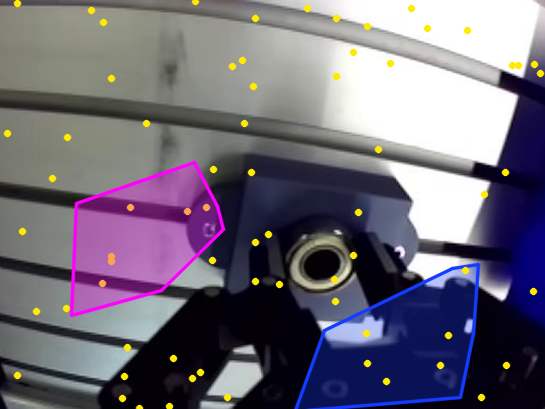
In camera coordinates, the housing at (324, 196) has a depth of 175 mm.
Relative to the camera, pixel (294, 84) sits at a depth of 174 mm.
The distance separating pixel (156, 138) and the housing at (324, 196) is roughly 79 mm.
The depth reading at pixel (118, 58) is 162 mm.
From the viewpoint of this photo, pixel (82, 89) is 166 mm away.
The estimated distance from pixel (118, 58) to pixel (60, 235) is 100 mm.
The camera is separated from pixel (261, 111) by 179 mm.
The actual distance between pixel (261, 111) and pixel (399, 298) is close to 99 mm.
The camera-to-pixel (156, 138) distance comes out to 181 mm.
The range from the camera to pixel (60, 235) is 202 mm.
